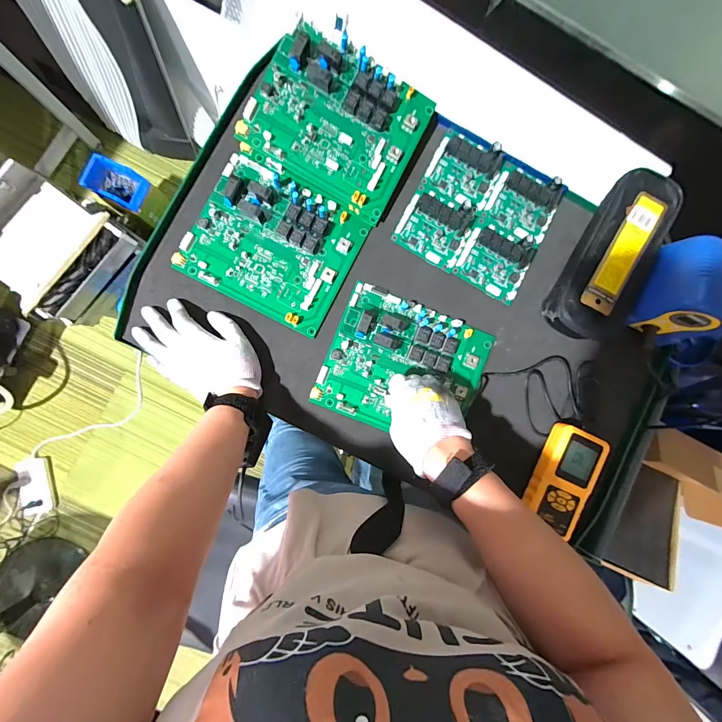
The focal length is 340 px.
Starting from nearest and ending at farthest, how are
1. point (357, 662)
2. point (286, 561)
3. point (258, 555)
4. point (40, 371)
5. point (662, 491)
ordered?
point (357, 662), point (286, 561), point (258, 555), point (662, 491), point (40, 371)

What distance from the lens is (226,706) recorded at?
0.495 feet

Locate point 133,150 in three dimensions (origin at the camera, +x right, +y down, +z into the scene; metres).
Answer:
(-0.811, -0.752, 1.223)

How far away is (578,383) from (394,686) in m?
0.439

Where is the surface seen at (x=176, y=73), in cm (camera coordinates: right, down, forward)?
(-56.9, -88.8, 105.7)

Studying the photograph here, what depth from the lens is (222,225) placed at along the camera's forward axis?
443 millimetres

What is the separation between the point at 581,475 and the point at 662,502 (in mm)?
566

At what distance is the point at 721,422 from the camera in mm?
608

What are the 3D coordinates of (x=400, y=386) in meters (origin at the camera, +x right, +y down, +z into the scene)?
(0.045, 0.029, 0.395)

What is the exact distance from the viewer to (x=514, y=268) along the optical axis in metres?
0.472

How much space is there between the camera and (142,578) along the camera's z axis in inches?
8.68

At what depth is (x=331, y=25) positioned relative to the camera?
69.8cm

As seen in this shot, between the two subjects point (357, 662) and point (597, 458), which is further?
point (597, 458)

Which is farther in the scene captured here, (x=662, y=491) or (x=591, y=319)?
(x=662, y=491)

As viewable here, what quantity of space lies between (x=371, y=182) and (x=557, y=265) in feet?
0.940

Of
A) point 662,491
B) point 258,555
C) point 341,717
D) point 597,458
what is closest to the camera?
point 341,717

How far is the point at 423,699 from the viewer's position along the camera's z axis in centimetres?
16.4

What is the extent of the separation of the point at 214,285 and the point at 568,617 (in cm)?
49.6

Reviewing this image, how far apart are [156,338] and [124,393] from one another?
3.370ft

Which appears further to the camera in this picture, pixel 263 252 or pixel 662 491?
pixel 662 491

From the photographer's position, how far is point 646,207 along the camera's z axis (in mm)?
443

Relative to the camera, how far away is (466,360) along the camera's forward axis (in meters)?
0.462

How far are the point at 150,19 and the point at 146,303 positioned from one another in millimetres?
1022
